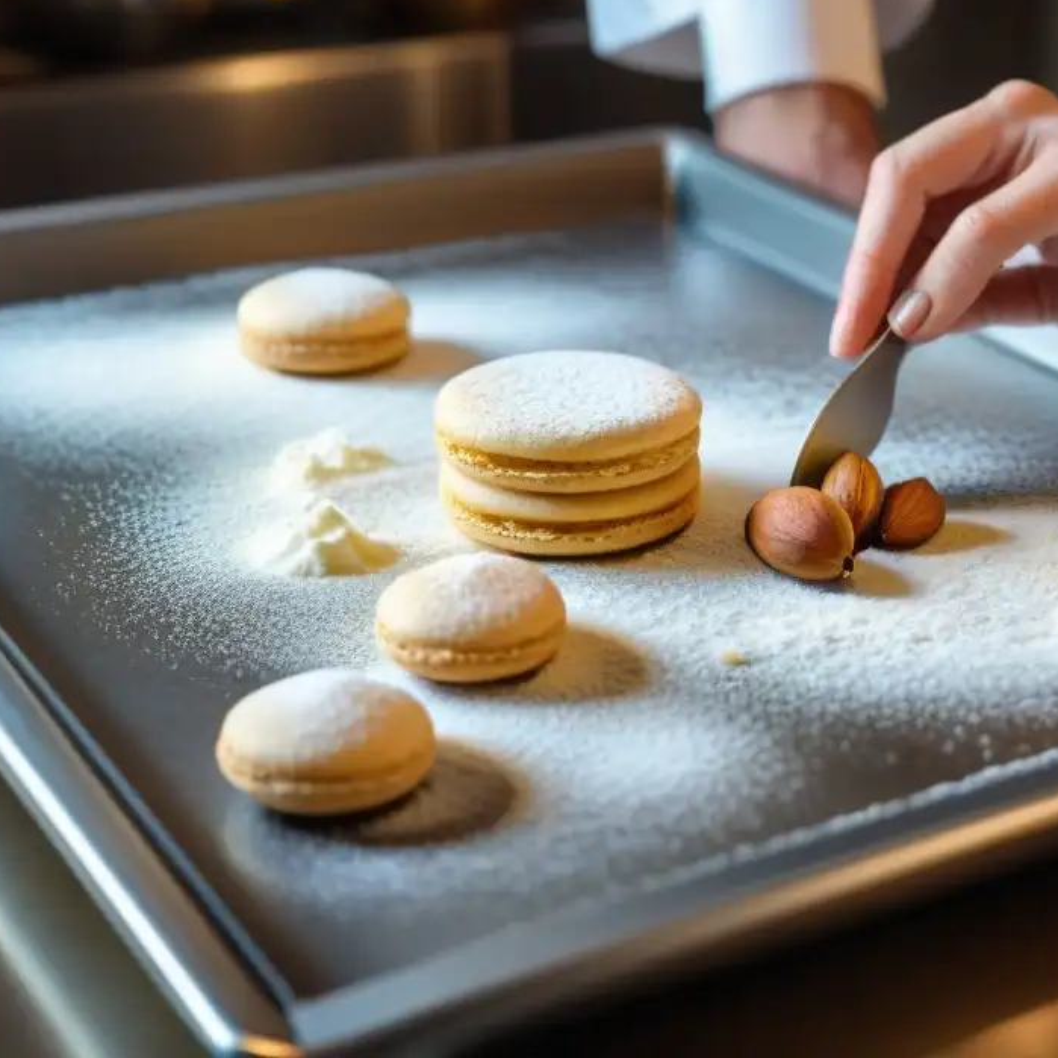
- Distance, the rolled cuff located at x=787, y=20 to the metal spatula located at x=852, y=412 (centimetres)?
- approximately 25.8 cm
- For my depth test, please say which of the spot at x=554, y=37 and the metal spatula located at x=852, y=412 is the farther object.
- the spot at x=554, y=37
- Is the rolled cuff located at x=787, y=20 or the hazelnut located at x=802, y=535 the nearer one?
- the hazelnut
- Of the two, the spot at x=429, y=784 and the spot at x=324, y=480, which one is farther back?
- the spot at x=324, y=480
